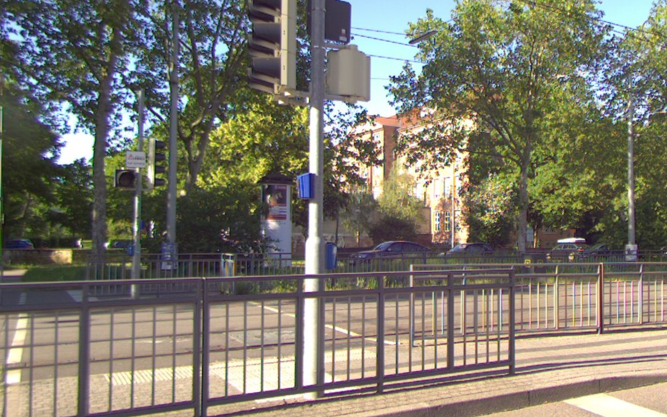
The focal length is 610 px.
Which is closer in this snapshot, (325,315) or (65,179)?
(325,315)

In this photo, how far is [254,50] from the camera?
520 centimetres

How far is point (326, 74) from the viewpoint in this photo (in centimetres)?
505

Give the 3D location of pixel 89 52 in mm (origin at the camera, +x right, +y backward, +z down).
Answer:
(-7565, -20207, -4685)

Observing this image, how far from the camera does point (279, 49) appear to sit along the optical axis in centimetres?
479

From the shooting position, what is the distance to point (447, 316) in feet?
31.0

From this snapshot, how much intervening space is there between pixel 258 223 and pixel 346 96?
66.1 feet

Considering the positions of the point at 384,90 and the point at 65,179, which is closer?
the point at 384,90

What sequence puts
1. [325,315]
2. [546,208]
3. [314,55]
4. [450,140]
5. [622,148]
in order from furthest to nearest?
1. [546,208]
2. [622,148]
3. [450,140]
4. [325,315]
5. [314,55]

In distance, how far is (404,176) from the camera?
243ft

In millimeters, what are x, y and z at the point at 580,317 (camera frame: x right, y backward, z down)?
(3804, -8957, 1615)

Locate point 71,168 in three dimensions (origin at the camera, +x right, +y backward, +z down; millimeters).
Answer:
(-16653, -41616, -2446)

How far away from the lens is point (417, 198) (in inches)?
2931

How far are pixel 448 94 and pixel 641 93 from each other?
16.2m

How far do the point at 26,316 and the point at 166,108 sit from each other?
16136 mm

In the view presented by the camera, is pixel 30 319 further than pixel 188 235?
No

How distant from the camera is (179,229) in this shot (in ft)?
72.4

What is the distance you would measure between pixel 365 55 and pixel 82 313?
7.40 meters

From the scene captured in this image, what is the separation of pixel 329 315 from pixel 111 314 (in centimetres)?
354

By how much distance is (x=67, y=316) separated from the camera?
1016 cm

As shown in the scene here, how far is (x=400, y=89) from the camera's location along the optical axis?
108 ft

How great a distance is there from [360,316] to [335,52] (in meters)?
5.50

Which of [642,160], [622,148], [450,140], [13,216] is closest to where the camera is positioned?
[450,140]
